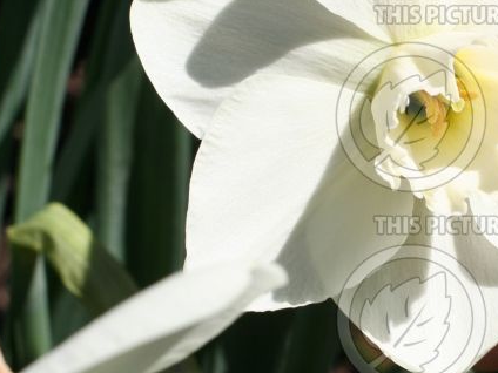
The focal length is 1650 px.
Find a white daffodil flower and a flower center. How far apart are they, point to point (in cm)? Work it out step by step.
White daffodil flower: pixel (426, 81), depth ≈ 24.2 cm
Flower center: pixel (452, 122), depth ≈ 25.6 cm
Offset across the image ≈ 0.7 cm
Depth offset = 25.6 - 24.2 = 1.4 cm
Straight-line distance = √(offset across the image² + depth offset²) = √(0.7² + 1.4²) = 1.6 cm
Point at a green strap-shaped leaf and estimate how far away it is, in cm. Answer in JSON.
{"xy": [74, 2], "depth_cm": 29.0}
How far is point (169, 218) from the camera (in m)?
0.306
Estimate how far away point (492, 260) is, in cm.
24.8
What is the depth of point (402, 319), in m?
0.242
